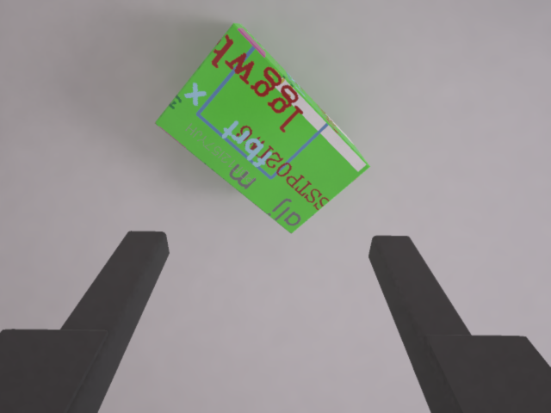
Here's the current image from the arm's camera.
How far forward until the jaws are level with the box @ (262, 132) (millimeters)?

77 millimeters

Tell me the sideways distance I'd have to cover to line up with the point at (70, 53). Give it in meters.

left: 0.125 meters

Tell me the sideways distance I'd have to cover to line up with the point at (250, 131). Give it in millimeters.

left: 11 millimeters

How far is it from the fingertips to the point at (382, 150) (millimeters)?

158 millimeters

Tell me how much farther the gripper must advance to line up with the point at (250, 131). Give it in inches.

3.0 inches

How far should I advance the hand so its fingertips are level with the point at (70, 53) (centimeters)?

13.1 centimeters

